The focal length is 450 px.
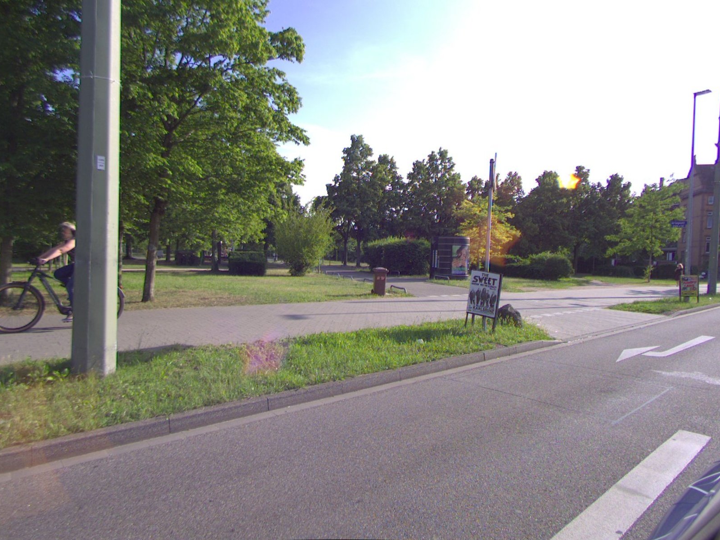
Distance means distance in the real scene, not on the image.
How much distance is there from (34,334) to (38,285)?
707 millimetres

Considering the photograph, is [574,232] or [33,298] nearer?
[33,298]

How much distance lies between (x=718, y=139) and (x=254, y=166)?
26487 millimetres

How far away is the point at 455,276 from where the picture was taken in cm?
2750

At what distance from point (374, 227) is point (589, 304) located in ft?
107

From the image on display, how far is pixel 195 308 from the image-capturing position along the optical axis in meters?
9.73

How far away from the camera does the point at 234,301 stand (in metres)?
11.6

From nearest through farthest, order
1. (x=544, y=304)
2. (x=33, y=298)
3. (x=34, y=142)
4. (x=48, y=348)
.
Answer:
(x=48, y=348) → (x=33, y=298) → (x=34, y=142) → (x=544, y=304)

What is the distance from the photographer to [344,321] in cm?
922

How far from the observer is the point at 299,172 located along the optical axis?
42.9ft

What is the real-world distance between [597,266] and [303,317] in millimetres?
68789

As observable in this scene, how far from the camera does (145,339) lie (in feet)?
21.3

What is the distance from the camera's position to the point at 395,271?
109 feet

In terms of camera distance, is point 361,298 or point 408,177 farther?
point 408,177

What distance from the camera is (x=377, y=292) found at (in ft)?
50.0

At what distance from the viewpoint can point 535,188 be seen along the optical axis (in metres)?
54.6

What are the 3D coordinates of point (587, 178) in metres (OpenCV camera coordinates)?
(27.98, -10.84, 55.97)

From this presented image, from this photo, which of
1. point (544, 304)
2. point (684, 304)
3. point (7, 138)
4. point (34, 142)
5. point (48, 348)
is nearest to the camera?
point (48, 348)

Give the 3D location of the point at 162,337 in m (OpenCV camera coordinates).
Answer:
(-3.02, 0.99, 6.75)

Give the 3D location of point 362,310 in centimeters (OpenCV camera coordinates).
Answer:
(5, 95, 1088)

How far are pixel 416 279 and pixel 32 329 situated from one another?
71.4ft

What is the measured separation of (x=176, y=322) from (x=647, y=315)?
13476 mm

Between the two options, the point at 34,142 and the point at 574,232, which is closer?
the point at 34,142
